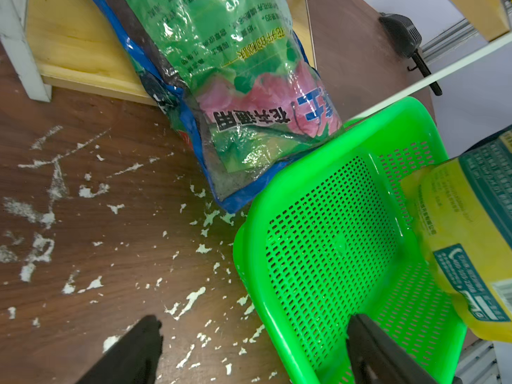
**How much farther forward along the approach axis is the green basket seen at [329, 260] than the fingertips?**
About 18.6cm, forward only.

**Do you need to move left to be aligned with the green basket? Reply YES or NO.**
NO

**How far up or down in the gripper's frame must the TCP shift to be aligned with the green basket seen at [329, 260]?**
Go 13.4cm down.

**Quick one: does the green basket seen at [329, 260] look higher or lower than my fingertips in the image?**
The green basket seen at [329, 260] is higher in the image.

